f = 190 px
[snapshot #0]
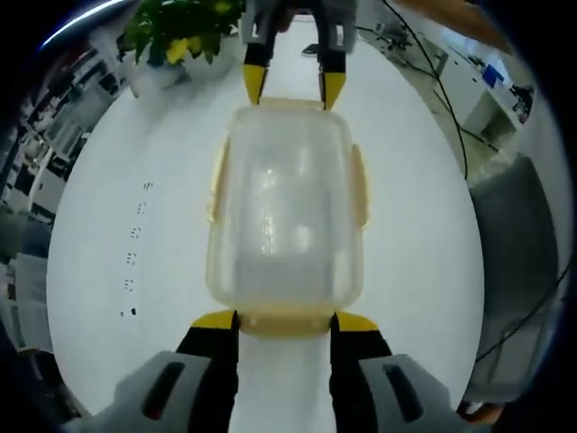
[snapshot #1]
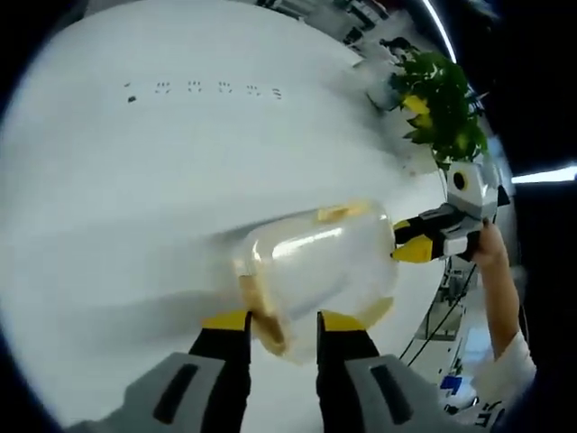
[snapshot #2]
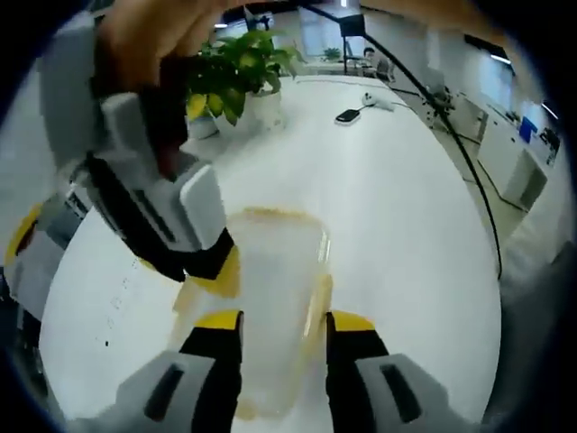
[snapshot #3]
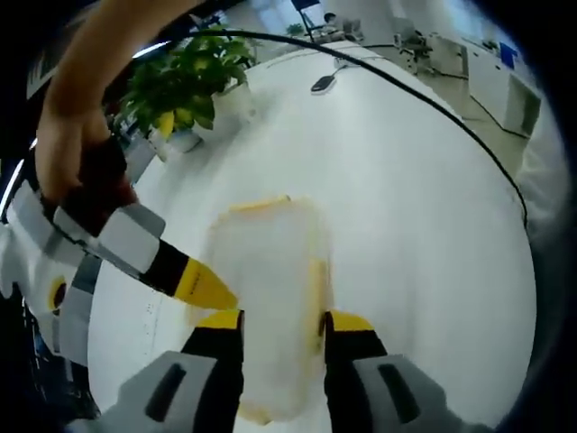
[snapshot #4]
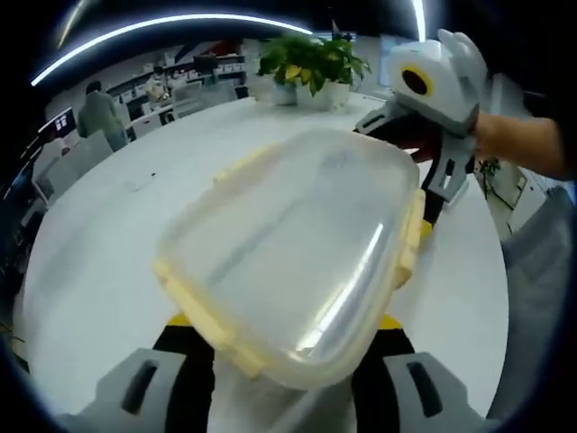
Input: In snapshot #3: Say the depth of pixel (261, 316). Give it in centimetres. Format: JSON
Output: {"result_cm": 19.2}
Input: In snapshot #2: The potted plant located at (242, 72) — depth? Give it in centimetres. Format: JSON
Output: {"result_cm": 31.7}
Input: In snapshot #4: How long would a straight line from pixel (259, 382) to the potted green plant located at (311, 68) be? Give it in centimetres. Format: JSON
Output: {"result_cm": 69.8}
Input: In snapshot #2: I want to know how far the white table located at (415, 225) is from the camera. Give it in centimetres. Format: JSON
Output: {"result_cm": 23.3}
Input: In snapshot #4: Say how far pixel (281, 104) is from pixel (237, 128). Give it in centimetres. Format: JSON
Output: {"result_cm": 36.8}
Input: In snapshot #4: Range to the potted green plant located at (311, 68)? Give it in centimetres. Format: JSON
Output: {"result_cm": 44.8}
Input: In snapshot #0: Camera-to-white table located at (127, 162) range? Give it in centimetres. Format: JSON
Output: {"result_cm": 30.0}
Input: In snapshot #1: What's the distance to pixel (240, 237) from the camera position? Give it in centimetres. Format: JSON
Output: {"result_cm": 18.4}
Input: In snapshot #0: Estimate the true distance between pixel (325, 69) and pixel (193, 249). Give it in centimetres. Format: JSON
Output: {"result_cm": 25.4}
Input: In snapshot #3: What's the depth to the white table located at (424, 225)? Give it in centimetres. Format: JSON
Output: {"result_cm": 17.0}
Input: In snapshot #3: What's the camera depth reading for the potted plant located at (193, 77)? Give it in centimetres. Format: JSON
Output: {"result_cm": 28.1}
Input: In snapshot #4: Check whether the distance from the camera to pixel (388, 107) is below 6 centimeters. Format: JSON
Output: {"result": false}
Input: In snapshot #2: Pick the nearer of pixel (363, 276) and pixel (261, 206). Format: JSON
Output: {"result": "pixel (363, 276)"}
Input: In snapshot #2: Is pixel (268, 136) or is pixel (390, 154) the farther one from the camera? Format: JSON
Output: {"result": "pixel (268, 136)"}
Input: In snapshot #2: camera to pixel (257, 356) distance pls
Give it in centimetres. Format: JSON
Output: {"result_cm": 16.2}
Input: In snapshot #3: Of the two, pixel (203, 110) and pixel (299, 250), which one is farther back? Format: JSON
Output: {"result": "pixel (203, 110)"}
